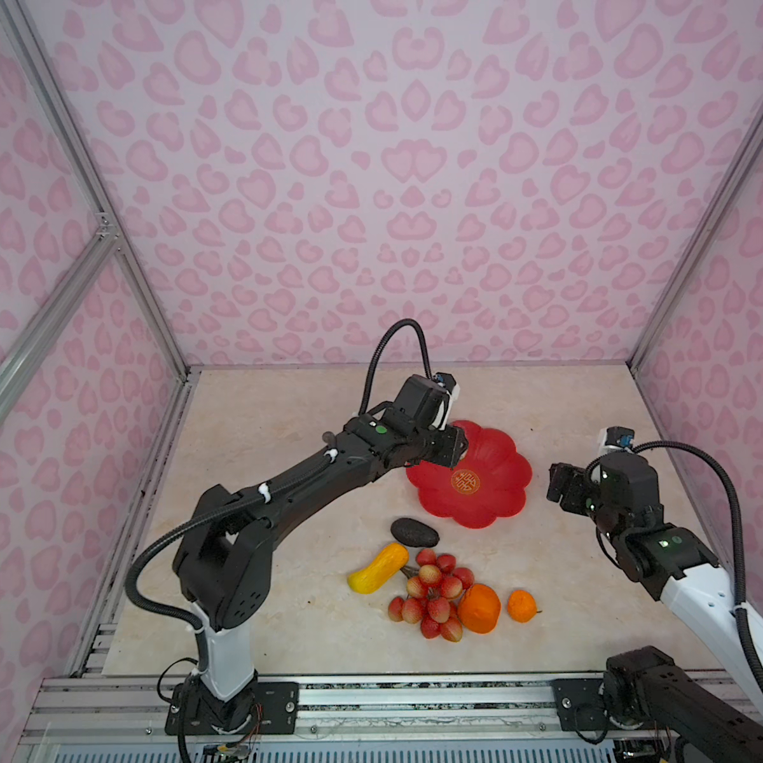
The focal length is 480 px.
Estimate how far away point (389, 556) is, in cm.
86.0
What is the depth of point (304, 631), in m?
0.830
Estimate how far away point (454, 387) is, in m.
0.793
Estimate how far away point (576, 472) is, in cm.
72.3
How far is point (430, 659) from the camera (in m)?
0.797
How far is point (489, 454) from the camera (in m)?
1.047
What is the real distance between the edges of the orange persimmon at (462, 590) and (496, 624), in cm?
7.4
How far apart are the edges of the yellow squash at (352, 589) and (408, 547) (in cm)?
12.4
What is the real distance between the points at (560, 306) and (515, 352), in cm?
17.0
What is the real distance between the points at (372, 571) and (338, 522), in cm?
14.4
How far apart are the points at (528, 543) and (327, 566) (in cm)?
39.1
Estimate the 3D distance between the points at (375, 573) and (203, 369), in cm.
72.8
